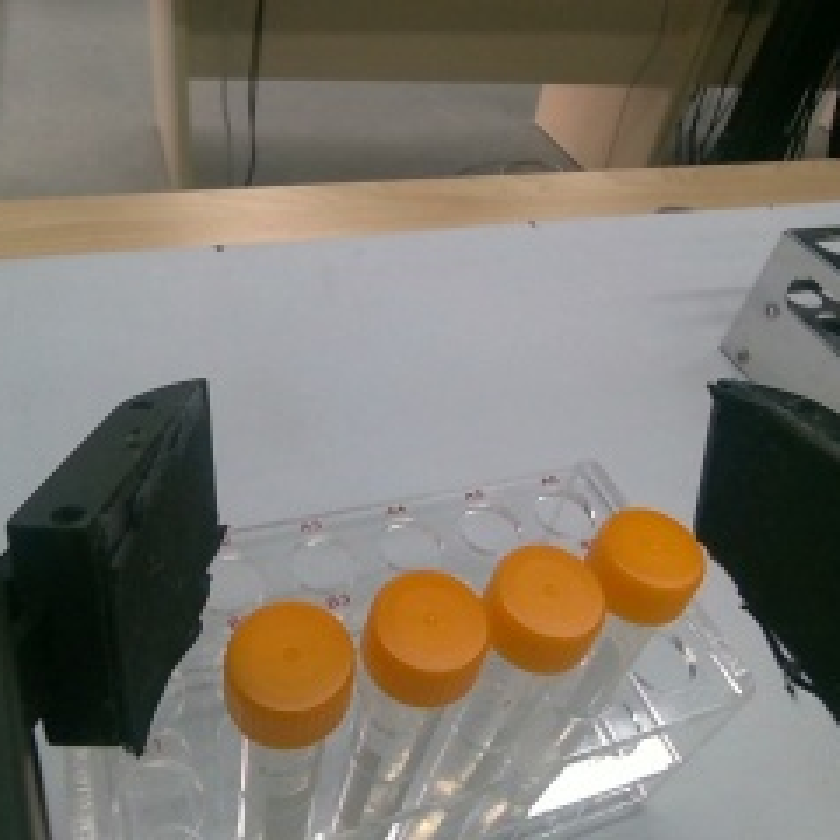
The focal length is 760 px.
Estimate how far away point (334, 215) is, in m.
0.49
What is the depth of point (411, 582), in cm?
13.2
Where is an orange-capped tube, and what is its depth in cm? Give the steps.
Position in the image: (292, 652)
Edge pixels: (236, 721), (337, 721)
Apparent span = 337 - 236 = 101 px
True span ≈ 1.6 cm
Distance = focal length * true span / apparent span = 760 * 1.6 / 101 = 12.0 cm
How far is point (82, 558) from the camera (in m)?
0.07
